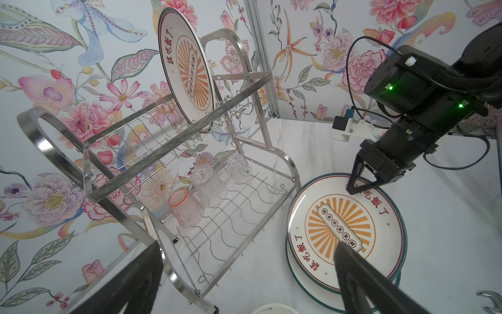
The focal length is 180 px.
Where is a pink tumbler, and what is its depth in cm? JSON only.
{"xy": [187, 208], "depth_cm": 45.1}
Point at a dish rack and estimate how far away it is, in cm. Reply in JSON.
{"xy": [201, 250], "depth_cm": 47.1}
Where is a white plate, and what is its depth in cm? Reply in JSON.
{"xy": [330, 216], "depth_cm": 36.2}
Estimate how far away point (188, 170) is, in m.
0.699
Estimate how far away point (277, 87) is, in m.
0.891
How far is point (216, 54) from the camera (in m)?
0.691
